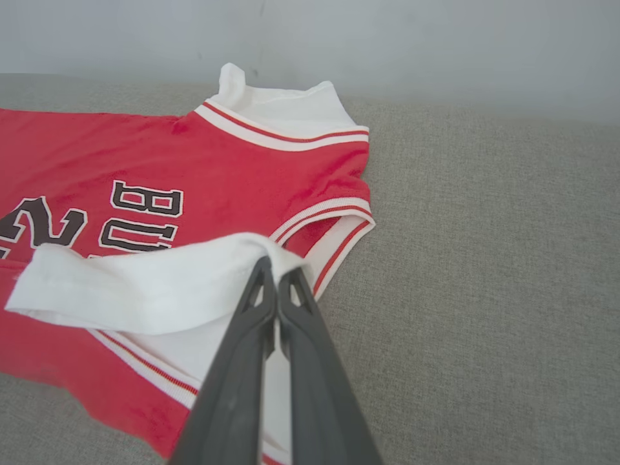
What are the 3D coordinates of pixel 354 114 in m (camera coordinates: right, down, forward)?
(0.039, -0.105, 0.286)

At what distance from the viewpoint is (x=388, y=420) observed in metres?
0.16

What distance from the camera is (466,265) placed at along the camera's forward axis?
0.20 meters

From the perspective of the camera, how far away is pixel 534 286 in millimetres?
192

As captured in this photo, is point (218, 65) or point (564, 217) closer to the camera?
point (564, 217)

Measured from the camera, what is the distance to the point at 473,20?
342 millimetres

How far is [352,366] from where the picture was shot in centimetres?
17.4

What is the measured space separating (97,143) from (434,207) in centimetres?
28.5

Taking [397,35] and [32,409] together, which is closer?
[32,409]

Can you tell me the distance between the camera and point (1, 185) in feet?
0.83

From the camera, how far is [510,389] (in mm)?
167

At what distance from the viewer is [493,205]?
0.22 meters

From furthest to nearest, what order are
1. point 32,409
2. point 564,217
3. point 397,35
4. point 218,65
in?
point 218,65 > point 397,35 > point 564,217 > point 32,409

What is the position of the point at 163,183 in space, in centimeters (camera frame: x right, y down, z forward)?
(-11.4, -3.8, 24.0)

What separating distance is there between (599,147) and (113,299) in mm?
349

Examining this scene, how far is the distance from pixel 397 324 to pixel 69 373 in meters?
0.19

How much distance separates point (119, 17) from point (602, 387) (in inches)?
25.09

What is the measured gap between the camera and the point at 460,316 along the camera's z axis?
0.18m

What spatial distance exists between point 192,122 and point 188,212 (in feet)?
0.29

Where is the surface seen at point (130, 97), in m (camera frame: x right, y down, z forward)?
(-0.189, -0.144, 0.320)

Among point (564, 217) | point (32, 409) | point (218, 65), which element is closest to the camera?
point (32, 409)

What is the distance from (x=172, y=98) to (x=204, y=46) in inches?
7.26

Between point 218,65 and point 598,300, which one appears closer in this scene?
point 598,300
